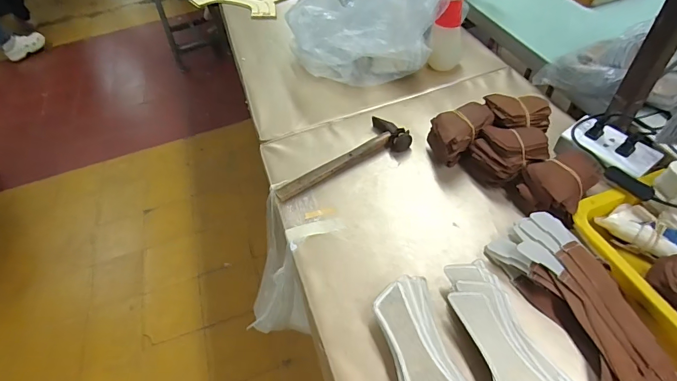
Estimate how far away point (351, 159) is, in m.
0.642
